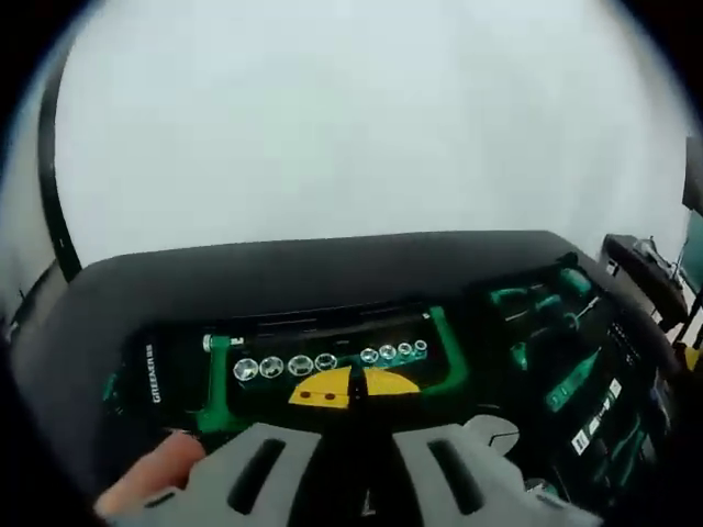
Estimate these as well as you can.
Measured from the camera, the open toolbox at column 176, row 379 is 10 centimetres away.
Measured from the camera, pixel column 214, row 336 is 14 centimetres away.
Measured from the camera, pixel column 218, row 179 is 28 centimetres away.
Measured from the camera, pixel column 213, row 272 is 24 centimetres away.
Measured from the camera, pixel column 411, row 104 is 28 centimetres away.
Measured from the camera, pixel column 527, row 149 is 34 centimetres away.
